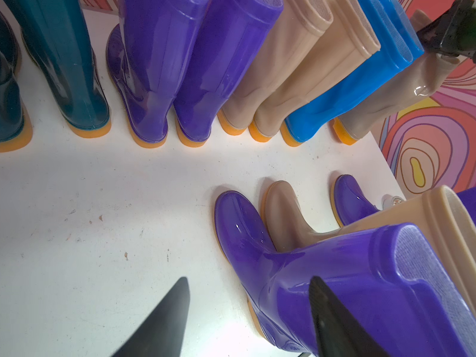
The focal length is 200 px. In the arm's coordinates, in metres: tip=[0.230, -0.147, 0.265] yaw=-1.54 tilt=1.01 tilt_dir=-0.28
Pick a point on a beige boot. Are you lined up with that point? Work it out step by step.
Beige boot: pixel (306, 17)
Going straight down, the gripper lands at: (174, 284)
Gap right in the image ~ 0.068 m
Gap up in the image ~ 0.253 m
Image right, in the arm's axes = (cos(yaw), sin(yaw)) = (cos(-1.54), sin(-1.54)) = (0.031, -1.000)
Image up, in the arm's axes = (-sin(yaw), cos(yaw)) = (1.000, 0.031)
Move = gap right * image right + gap up * image up = 0.068 * (0.031, -1.000) + 0.253 * (1.000, 0.031) = (0.255, -0.060) m
Goal = tip + move = (0.230, -0.147) + (0.255, -0.060) = (0.485, -0.207) m
Distance to move = sqrt(0.255**2 + (-0.060)**2) = 0.262 m
Lined up (within 0.02 m)? 0.262 >= 0.02, so no
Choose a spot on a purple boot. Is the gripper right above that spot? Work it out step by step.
Purple boot: pixel (239, 21)
Going straight down, the gripper lands at: (174, 284)
Gap right in the image ~ -0.009 m (measured parallel to the ground, though from here the point appears right of the landing spot)
Gap up in the image ~ 0.201 m
Image right, in the arm's axes = (cos(yaw), sin(yaw)) = (cos(-1.54), sin(-1.54)) = (0.031, -1.000)
Image up, in the arm's axes = (-sin(yaw), cos(yaw)) = (1.000, 0.031)
Move = gap right * image right + gap up * image up = -0.009 * (0.031, -1.000) + 0.201 * (1.000, 0.031) = (0.201, 0.015) m
Goal = tip + move = (0.230, -0.147) + (0.201, 0.015) = (0.431, -0.132) m
Distance to move = sqrt(0.201**2 + 0.015**2) = 0.202 m
Lined up (within 0.02 m)? 0.202 >= 0.02, so no
